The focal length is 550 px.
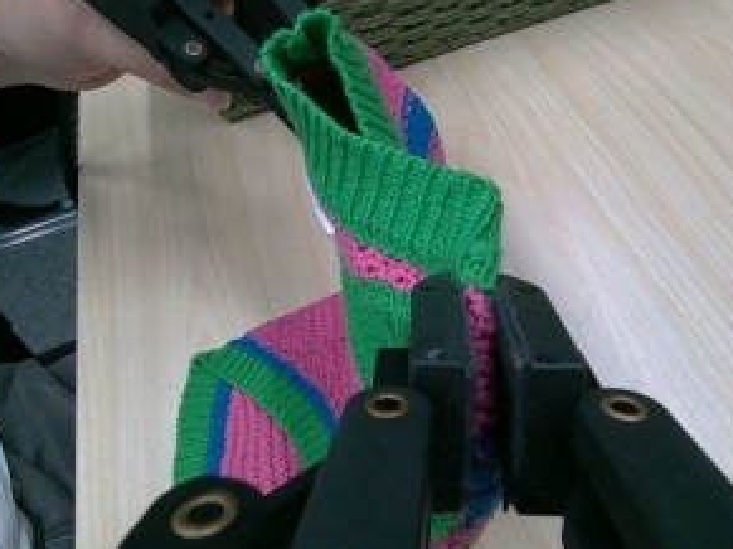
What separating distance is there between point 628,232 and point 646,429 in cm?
23.9

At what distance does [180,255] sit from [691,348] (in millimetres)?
275

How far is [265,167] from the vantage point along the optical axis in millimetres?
358

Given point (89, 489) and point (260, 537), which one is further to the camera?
point (89, 489)

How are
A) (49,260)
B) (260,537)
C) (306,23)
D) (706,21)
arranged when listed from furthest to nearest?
(49,260) > (706,21) > (306,23) > (260,537)

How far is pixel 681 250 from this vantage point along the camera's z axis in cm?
26.0

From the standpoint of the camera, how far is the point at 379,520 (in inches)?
2.00

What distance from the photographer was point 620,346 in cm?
24.0

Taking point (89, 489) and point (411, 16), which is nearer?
point (89, 489)

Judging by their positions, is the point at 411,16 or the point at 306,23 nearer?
the point at 306,23

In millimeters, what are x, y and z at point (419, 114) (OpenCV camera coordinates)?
(17, -51, 175)

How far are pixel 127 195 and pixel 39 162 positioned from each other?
4.134 feet

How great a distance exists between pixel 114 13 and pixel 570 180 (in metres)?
0.23

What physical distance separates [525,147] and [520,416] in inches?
10.84

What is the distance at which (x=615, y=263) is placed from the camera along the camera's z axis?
265 mm

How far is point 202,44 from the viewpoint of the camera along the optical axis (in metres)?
0.19

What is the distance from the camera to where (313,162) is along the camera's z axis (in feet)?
0.47

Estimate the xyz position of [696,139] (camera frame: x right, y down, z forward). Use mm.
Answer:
(189, -77, 296)

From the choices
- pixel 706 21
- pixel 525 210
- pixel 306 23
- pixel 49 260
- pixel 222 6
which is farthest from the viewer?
pixel 49 260

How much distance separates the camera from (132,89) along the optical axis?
1.442 feet

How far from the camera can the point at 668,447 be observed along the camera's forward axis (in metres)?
0.06

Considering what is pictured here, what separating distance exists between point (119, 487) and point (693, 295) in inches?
11.01

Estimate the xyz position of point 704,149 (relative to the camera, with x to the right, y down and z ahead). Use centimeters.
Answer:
(19.1, -7.1, 29.2)
